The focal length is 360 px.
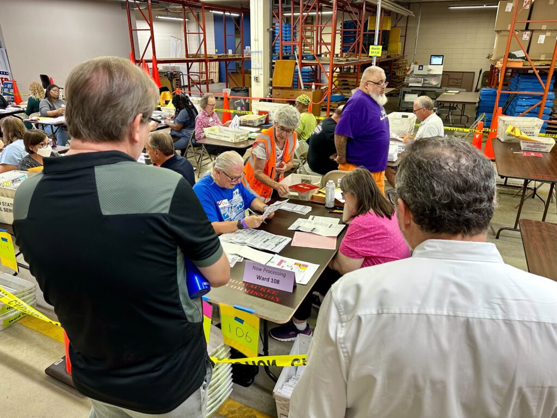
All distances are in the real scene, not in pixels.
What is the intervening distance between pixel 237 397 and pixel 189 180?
2.14m

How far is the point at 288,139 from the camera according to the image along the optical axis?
11.8 feet

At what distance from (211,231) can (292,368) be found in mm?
1479

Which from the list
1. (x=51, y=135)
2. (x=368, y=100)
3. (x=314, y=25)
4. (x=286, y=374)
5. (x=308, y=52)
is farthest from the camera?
(x=308, y=52)

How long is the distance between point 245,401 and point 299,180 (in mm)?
2209

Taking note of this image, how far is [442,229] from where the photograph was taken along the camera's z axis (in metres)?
0.88

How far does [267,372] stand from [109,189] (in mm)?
1981

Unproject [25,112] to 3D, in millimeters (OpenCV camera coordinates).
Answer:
(-5461, -2071, 7855)

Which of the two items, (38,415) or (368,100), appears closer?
(38,415)

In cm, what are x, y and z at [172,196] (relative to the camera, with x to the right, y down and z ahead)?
(-27, -3, 92)

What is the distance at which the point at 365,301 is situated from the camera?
830 millimetres

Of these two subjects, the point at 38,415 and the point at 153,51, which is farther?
the point at 153,51

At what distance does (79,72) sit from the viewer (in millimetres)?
903

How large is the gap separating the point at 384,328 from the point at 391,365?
0.30 ft

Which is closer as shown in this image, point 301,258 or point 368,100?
point 301,258

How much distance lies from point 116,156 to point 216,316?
7.51 ft

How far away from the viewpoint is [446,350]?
791mm

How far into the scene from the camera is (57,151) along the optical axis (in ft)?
16.0

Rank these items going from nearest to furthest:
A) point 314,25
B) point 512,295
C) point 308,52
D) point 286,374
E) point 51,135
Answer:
point 512,295 < point 286,374 < point 51,135 < point 314,25 < point 308,52

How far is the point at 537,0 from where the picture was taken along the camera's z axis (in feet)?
24.3

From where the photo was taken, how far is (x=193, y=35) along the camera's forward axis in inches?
741

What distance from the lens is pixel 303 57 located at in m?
9.89

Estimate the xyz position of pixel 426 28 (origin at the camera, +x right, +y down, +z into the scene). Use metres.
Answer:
(6.08, -7.40, 14.94)
